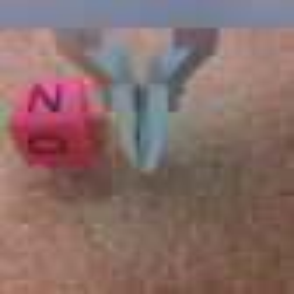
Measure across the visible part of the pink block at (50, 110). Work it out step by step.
Actual span ≈ 4.5 cm
Opposite edges: (50, 78), (50, 162)
Span in the image = 162 - 78 = 84 px
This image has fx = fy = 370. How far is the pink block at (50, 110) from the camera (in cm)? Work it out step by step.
Depth = focal length × actual span / span in the image = 370 × 4.5 / 84 = 19.8 cm
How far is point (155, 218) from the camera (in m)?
0.185
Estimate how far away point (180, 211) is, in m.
0.187
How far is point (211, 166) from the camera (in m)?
0.203
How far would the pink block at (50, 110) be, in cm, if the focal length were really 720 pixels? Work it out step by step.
Depth = focal length × actual span / span in the image = 720 × 4.5 / 84 = 38.6 cm
